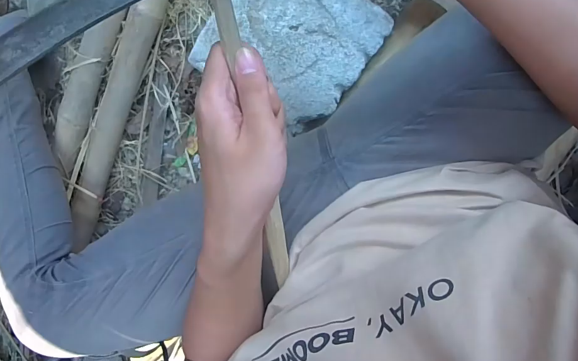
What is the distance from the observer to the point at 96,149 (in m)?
0.528

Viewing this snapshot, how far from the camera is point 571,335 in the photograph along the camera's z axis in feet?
0.415

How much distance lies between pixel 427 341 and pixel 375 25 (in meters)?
0.376

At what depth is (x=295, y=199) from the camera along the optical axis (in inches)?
14.99

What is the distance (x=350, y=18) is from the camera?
43.7cm

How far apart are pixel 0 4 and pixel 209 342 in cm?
60.2

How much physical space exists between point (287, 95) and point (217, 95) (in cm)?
23.3

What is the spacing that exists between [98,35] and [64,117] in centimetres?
13.8

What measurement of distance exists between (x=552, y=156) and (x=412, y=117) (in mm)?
339

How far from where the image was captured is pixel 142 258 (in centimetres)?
39.4

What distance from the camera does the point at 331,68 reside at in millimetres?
462

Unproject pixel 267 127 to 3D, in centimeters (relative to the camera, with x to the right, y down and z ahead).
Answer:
(-1.4, -3.4, 24.5)

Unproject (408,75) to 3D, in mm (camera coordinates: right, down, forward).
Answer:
(120, -101, 362)

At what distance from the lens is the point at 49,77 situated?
53.8cm

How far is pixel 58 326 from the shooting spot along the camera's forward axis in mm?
379

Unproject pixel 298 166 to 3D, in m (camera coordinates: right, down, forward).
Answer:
(0.009, -0.014, 0.385)

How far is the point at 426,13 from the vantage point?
0.448 meters
